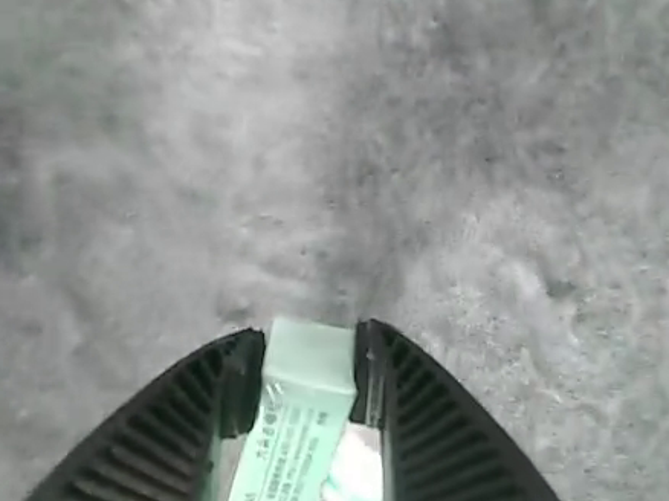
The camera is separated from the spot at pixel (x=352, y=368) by 12.7 centimetres.
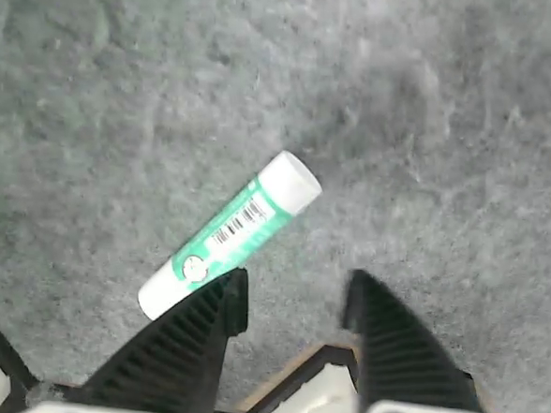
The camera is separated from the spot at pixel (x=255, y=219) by 14.5 centimetres.
